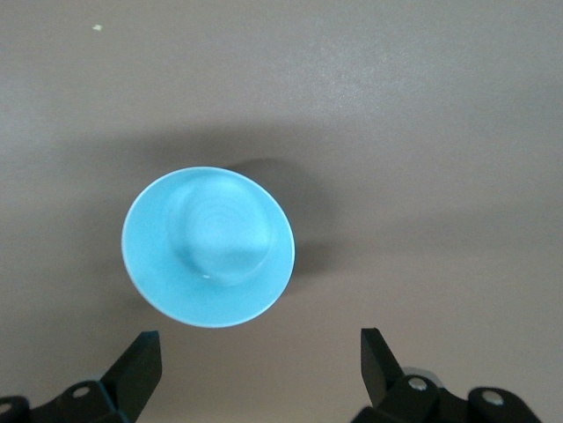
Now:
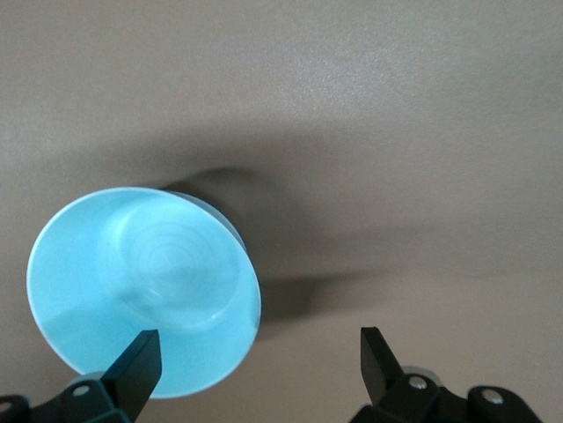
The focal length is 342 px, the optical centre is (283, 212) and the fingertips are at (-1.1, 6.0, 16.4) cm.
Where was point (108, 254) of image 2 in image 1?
[171, 218]
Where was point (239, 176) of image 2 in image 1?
[280, 164]
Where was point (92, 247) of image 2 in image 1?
[161, 212]
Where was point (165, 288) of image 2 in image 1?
[213, 248]
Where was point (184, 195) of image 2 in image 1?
[241, 175]
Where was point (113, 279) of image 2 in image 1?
[173, 238]
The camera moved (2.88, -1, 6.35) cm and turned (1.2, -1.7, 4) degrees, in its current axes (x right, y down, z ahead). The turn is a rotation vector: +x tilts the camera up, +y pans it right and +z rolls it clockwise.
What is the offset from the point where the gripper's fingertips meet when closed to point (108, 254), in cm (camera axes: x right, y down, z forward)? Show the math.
Same point in image 1: (171, 218)
Lens distortion: small
Corrected for the turn = (171, 218) rotated by (-1.2, 1.7, -4) degrees = (183, 232)
Parallax in x = 183 - 108 = 75 px
Pixels from centre = 183 - 283 = -100 px
Depth = (focal length * move right - pixels from centre * move ahead) / parallax = (342 * 2.88 - (-100) * 6.35) / 75 = (984.96 - (-635)) / 75 = 1619.96 / 75 = 21.6 cm
Right of the camera ≈ -11.2 cm
Down from the camera ≈ 2.6 cm
From the fingertips = (right, down, depth) - fingertips = (-11.2, 2.6, 21.6) - (-1.1, 6.0, 16.4) = (-10.1, -3.4, 5.2) cm
Between the fingers? no
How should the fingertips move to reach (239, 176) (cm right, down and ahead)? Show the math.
Same point in image 1: (280, 164)
Lens distortion: small
Corrected for the turn = (280, 164) rotated by (-1.2, 1.7, -4) degrees = (287, 171)
Parallax in x = 287 - 239 = 48 px
Pixels from centre = 287 - 283 = 4 px
Depth = (focal length * move right - pixels from centre * move ahead) / parallax = (342 * 2.88 - 4 * 6.35) / 48 = (984.96 - 25.4) / 48 = 959.56 / 48 = 20.0 cm
Right of the camera = (x - centre x) * depth / focal length = (239 - 283) * 20.0 / 342 = -2.6 cm
Down from the camera = (y - centre y) * depth / focal length = (176 - 212) * 20.0 / 342 = -2.1 cm
From the fingertips = (right, down, depth) - fingertips = (-2.6, -2.1, 20.0) - (-1.1, 6.0, 16.4) = (-1.5, -8.1, 3.6) cm
Between the fingers? no
